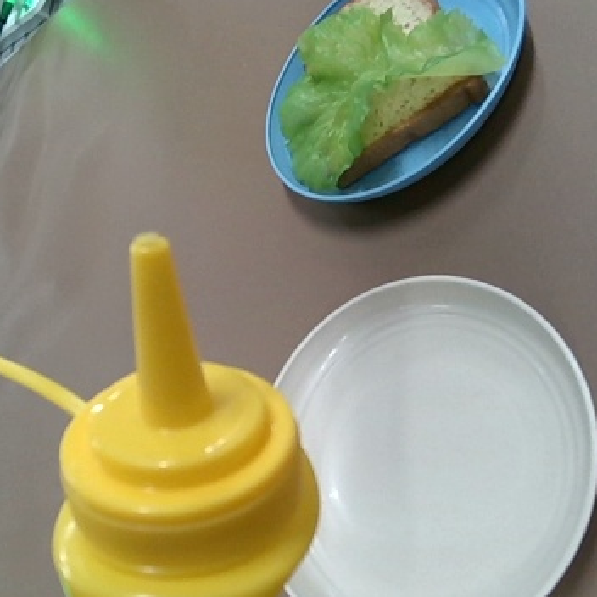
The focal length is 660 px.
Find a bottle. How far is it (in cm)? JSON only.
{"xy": [177, 492], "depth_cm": 9.5}
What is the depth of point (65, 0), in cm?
94.7
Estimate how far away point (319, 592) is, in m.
0.357
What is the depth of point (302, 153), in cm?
47.2
